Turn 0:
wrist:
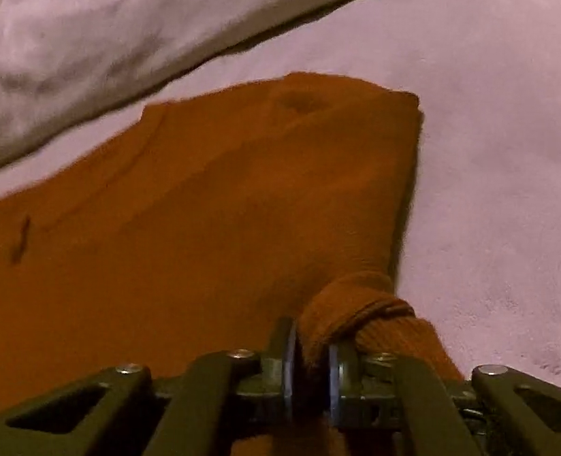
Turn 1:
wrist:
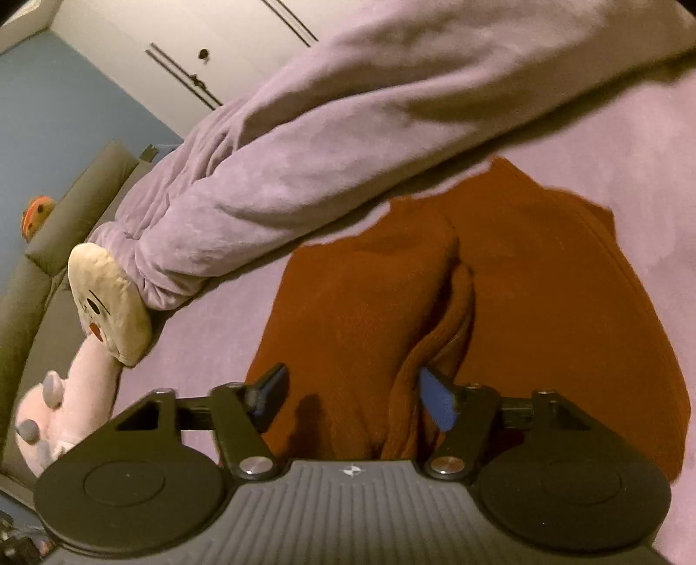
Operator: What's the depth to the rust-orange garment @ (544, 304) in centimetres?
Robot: around 15.6 centimetres
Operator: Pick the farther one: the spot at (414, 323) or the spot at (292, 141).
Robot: the spot at (292, 141)
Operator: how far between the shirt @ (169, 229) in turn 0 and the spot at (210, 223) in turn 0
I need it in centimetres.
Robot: around 2.3 centimetres
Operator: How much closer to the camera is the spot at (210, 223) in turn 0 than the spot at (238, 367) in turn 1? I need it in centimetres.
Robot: 13.1 centimetres
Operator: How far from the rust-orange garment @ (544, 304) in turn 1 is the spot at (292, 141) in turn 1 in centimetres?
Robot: around 30.4 centimetres
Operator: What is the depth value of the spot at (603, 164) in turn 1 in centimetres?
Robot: around 17.9 centimetres
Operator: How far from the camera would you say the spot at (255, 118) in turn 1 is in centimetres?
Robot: around 37.9 centimetres
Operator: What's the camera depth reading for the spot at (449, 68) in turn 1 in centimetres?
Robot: around 22.1 centimetres
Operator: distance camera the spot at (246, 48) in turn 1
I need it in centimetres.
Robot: around 155.0 centimetres
